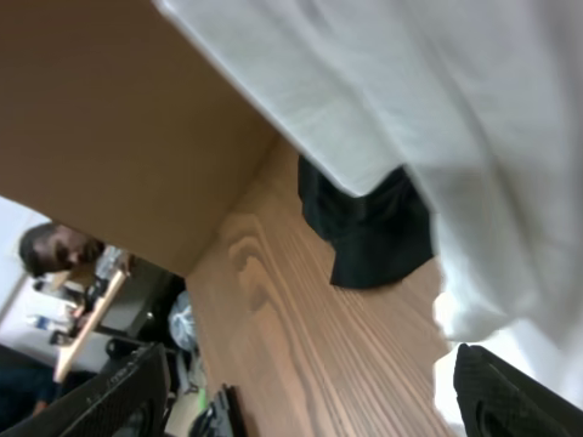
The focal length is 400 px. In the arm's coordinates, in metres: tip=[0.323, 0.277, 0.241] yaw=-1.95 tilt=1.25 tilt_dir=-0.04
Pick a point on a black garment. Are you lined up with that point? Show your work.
Black garment: pixel (374, 225)
Going straight down, the gripper lands: below the image
Gap right in the image ≈ -0.135 m
Gap up in the image ≈ 0.237 m
Image right, in the arm's axes = (cos(yaw), sin(yaw)) = (cos(-1.95), sin(-1.95)) = (-0.370, -0.929)
Image up, in the arm's axes = (-sin(yaw), cos(yaw)) = (0.929, -0.370)
Move = gap right × image right + gap up × image up = -0.135 × (-0.370, -0.929) + 0.237 × (0.929, -0.370) = (0.270, 0.038) m
New position = tip + move = (0.323, 0.277) + (0.270, 0.038) = (0.593, 0.315) m
Distance to move = √(0.270² + 0.038²) = 0.273 m
Lined up (within 0.02 m)? 0.273 ≥ 0.02, so no
